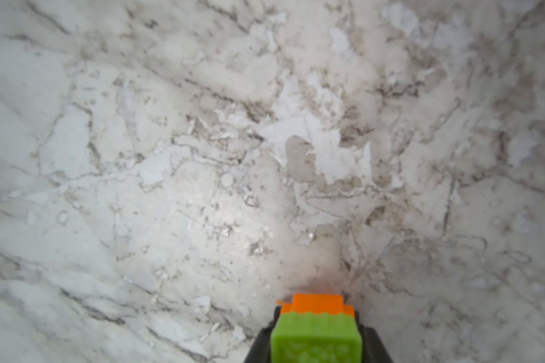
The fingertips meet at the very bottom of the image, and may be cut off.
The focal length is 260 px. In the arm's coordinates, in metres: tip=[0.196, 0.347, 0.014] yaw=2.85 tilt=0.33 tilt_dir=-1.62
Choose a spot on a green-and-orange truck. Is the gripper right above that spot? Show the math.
Green-and-orange truck: at (315, 353)
Spot straight below the gripper: (312, 346)
Offset right in the image ≈ 0.003 m
Offset up in the image ≈ 0.010 m (measured in the arm's xy plane; from this camera angle, the point appears below the landing spot)
Image right, in the arm's axes = (cos(yaw), sin(yaw)) = (cos(2.85), sin(2.85)) = (-0.958, 0.287)
Image up, in the arm's axes = (-sin(yaw), cos(yaw)) = (-0.287, -0.958)
Move = offset right × image right + offset up × image up = 0.003 × (-0.958, 0.287) + 0.010 × (-0.287, -0.958) = (-0.006, -0.009) m
Goal = tip + move = (0.196, 0.347) + (-0.006, -0.009) = (0.190, 0.338) m
Length of the move = √((-0.006)² + (-0.009)²) = 0.011 m
Lined up (within 0.02 m)? 0.011 < 0.02, so yes
